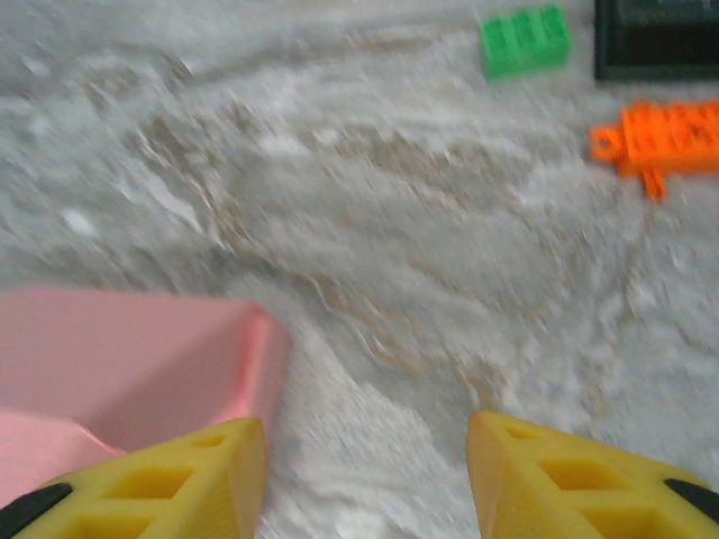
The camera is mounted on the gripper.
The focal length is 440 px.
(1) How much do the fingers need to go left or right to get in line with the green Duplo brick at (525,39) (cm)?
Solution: Something like 9.7 cm right.
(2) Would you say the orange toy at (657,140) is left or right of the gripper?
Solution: Right.
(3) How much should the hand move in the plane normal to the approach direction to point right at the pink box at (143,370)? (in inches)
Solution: Move 3.0 in left and 0.9 in down.
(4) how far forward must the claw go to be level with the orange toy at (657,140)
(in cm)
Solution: Looks like 15.7 cm.
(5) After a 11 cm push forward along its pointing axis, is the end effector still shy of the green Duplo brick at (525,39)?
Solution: yes
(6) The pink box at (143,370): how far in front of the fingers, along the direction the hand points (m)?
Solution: Estimated 0.053 m.
